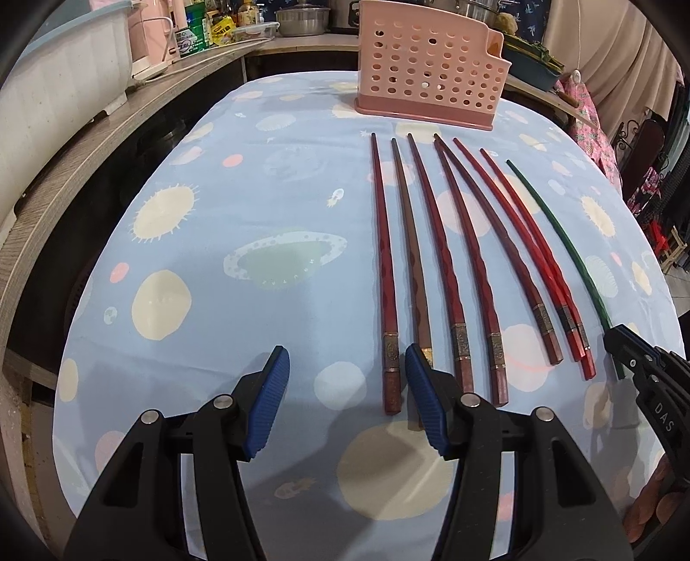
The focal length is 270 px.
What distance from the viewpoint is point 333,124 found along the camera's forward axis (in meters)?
0.251

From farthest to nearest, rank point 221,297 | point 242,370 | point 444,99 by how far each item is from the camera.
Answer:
point 444,99, point 221,297, point 242,370

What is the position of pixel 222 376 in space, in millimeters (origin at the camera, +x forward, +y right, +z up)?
(118, -63, -49)

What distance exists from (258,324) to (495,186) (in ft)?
0.716

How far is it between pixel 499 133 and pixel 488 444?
36.9 centimetres

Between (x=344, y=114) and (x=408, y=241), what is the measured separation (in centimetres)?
20.3

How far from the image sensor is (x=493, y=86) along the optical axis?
22.6 centimetres

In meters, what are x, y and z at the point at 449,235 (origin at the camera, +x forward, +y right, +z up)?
(0.170, 0.070, 0.030)

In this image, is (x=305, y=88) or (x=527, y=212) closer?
(x=527, y=212)

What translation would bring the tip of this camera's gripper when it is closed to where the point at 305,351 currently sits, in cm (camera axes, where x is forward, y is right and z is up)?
(-0.3, -2.0, -0.1)

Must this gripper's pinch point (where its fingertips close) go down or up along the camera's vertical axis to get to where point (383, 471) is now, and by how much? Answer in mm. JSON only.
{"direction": "down", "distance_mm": 53}

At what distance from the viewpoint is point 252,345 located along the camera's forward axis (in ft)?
0.419

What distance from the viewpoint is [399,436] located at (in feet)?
0.350

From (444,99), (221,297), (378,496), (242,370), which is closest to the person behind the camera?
(378,496)

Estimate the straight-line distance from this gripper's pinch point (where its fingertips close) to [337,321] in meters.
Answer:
0.015

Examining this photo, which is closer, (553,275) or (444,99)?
(553,275)

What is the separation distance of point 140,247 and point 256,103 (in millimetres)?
260

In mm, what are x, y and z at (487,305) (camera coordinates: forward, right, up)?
(139, 83, -15)

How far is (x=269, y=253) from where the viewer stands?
0.519ft

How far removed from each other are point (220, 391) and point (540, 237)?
245 mm

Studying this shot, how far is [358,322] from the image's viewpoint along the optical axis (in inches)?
5.37

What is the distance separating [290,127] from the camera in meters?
0.246

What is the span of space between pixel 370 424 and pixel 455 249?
11.9 cm

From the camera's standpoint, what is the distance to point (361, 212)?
6.99 inches

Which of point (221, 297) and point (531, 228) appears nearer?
point (221, 297)

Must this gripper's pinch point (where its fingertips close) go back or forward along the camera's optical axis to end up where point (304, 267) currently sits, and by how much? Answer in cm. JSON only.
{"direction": "forward", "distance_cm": 2.3}

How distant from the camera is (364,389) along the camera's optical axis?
119 mm
